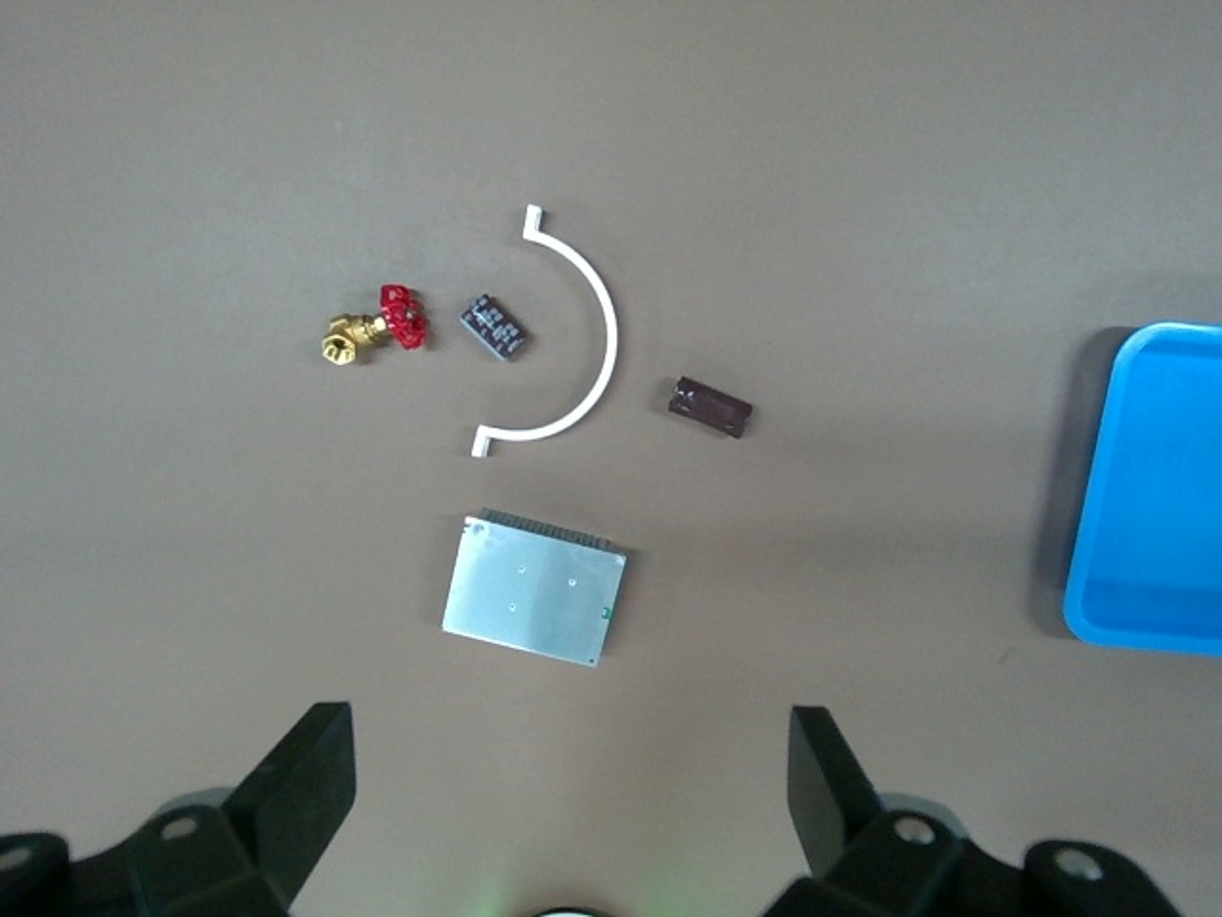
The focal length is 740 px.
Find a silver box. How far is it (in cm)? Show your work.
Location: (537, 583)
Endpoints: (455, 567), (614, 606)
Size in the image = √((614 - 455)² + (606 - 567)²) = 164 px
Actual size ≈ 13.1 cm
Distance from the camera = focal length × actual size / size in the image = 740 × 13.1 / 164 = 59.1 cm
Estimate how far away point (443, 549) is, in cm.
62.5
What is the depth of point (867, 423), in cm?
60.6
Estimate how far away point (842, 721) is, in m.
0.652
